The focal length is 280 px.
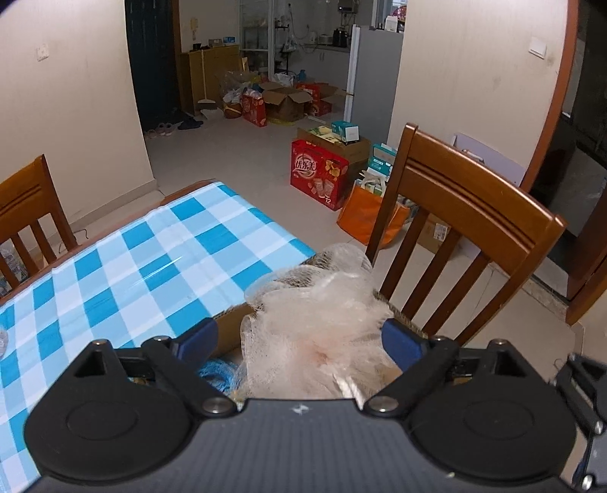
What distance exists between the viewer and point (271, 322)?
226mm

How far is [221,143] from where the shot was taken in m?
2.473

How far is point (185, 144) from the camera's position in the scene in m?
2.500

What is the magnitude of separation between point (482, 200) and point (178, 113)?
376.5 cm

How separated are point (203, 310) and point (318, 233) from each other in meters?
1.316

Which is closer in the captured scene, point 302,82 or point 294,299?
point 294,299

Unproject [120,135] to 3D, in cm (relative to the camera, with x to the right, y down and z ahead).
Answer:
(-121.5, -80.1, 150.3)

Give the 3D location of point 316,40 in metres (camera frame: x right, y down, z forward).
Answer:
(0.253, -3.487, 3.645)

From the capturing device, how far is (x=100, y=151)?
1.450 meters

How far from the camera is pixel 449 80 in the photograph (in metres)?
1.128

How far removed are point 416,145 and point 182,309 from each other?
0.538 meters

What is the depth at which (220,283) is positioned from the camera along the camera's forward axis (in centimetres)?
39.1

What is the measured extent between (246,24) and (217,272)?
4.093 m

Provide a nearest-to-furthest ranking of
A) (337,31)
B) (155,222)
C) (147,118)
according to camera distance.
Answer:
1. (155,222)
2. (147,118)
3. (337,31)

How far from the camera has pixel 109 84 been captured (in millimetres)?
1232

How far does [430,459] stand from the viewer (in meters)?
0.041

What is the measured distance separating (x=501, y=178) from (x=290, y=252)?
0.426 metres

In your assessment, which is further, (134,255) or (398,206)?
(398,206)

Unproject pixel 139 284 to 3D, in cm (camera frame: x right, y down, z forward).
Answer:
(-24.6, 4.5, 38.0)

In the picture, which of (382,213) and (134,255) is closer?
(134,255)

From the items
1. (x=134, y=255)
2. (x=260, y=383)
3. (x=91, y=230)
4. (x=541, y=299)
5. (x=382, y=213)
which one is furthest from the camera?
(x=91, y=230)

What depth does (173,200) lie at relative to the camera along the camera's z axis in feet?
1.732

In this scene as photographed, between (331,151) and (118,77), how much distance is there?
1.480m
